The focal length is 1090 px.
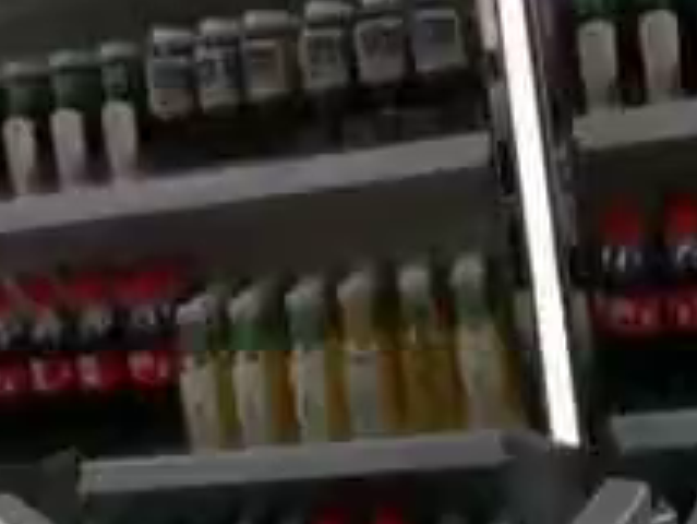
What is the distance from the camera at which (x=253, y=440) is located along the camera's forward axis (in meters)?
1.399

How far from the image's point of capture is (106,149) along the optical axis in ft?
4.758

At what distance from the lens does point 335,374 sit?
138.4 centimetres

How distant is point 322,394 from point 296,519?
0.258 m

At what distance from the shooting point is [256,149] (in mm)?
1452

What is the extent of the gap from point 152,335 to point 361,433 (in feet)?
1.006

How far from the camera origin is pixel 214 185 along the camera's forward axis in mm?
1394

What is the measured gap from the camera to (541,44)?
47.56 inches

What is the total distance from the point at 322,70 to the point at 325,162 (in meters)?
0.126

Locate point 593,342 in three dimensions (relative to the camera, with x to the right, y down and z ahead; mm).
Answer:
(274, 90, 1249)

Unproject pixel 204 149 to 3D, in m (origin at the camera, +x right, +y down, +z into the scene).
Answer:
(-0.197, -0.153, 1.460)

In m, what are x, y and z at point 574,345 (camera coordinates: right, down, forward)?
(0.247, 0.091, 1.221)

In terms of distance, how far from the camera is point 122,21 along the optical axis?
164.6cm

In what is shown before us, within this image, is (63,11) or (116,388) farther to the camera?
(63,11)

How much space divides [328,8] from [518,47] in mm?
314

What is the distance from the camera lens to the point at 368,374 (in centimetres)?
136.7

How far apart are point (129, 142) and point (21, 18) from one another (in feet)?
1.104

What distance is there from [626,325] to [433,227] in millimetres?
462

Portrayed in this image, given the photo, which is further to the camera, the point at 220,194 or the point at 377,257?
the point at 377,257

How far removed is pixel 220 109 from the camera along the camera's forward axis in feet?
4.682

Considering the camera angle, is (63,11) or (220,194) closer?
(220,194)
